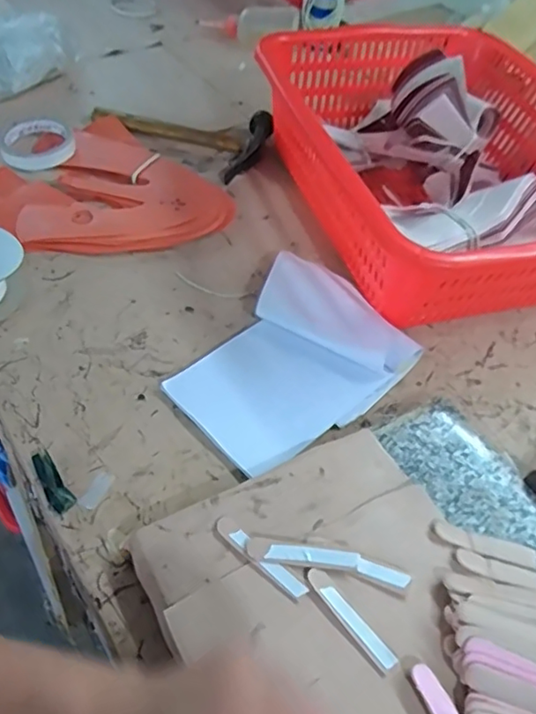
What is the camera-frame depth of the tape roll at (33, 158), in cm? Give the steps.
Opposite edges: (0, 145), (75, 145)
Physical size across the view ≈ 9.6 cm
Size in the image = 75 − 0 = 75 px
Focal length ≈ 590 px
Depth = focal length × physical size / size in the image = 590 × 9.6 / 75 = 75.5 cm
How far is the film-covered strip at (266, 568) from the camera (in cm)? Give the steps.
Opposite edges: (217, 521), (302, 596)
Physical size across the view ≈ 8.1 cm
Size in the image = √((302 − 217)² + (596 − 521)²) = 113 px
Depth = focal length × physical size / size in the image = 590 × 8.1 / 113 = 42.3 cm
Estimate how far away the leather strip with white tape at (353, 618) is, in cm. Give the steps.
Opposite edges: (309, 569), (392, 669)
Physical size across the view ≈ 8.8 cm
Size in the image = √((392 − 309)² + (669 − 569)²) = 130 px
Depth = focal length × physical size / size in the image = 590 × 8.8 / 130 = 39.9 cm
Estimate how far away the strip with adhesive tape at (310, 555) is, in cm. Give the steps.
Opposite edges: (265, 551), (359, 562)
Physical size across the view ≈ 6.7 cm
Size in the image = √((359 − 265)² + (562 − 551)²) = 95 px
Depth = focal length × physical size / size in the image = 590 × 6.7 / 95 = 41.6 cm
